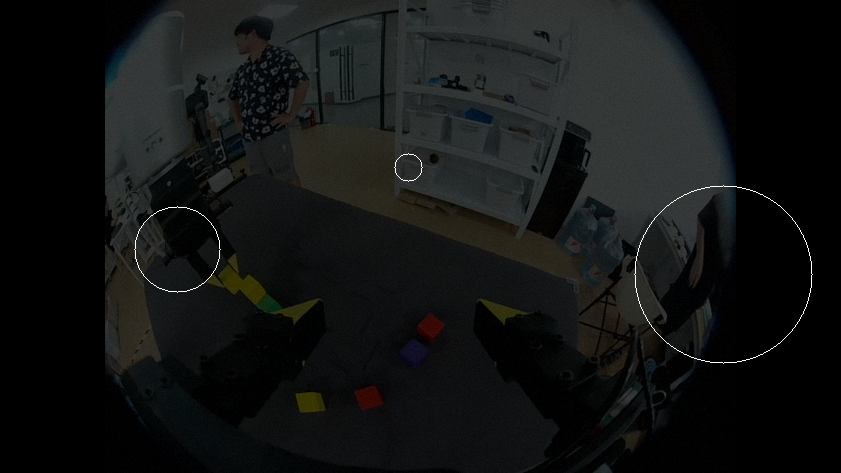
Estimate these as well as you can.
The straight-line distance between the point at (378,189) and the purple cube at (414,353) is 1.749 m.
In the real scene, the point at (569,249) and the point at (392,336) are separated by 1.699 m, point to point.
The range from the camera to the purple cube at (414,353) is 0.256 m.
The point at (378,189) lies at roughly 1.895 m from the camera.
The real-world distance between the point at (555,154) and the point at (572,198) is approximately 0.464 m.
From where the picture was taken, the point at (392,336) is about 0.302 m away.
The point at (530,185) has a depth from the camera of 1.452 m.
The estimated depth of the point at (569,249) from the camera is 1.326 m.
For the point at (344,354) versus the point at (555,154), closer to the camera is the point at (344,354).
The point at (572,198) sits 1.211 m from the camera.
